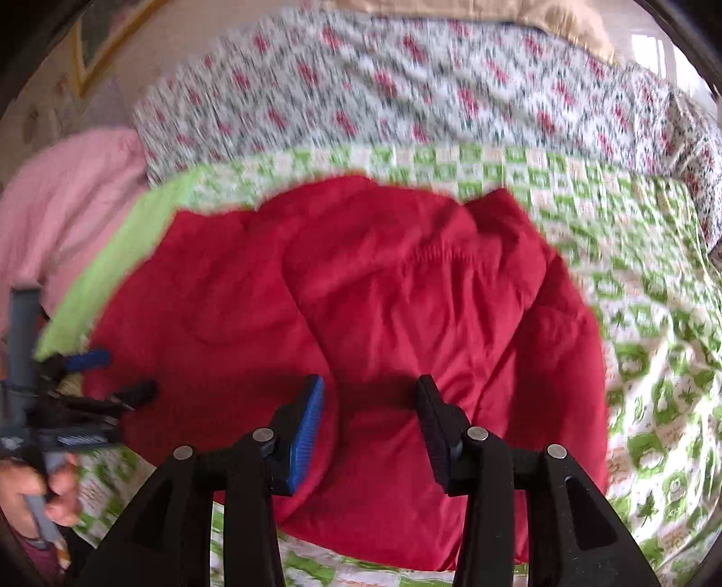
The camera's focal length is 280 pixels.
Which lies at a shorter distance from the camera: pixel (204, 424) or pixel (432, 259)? That would be pixel (204, 424).
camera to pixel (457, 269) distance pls It's roughly 163 millimetres from the lens.
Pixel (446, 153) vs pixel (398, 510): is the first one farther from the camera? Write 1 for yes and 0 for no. 1
